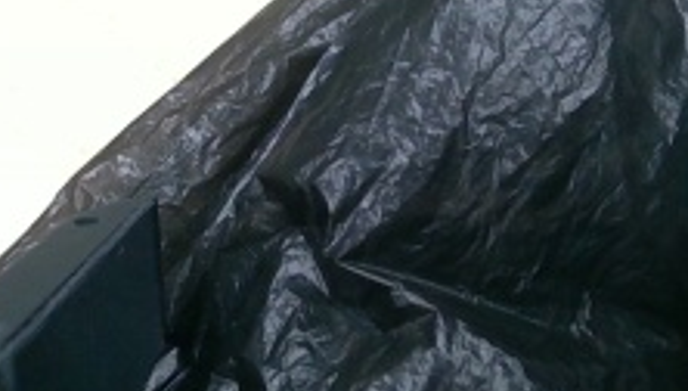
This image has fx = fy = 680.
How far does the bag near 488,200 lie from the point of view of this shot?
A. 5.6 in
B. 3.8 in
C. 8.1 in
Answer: B.
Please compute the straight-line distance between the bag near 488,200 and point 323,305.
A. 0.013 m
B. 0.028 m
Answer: B.
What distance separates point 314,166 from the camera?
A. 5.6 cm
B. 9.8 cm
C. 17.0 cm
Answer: B.
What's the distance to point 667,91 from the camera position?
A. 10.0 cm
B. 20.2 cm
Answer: A.
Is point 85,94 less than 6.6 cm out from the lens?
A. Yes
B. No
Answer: B.
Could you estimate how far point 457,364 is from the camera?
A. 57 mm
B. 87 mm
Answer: B.
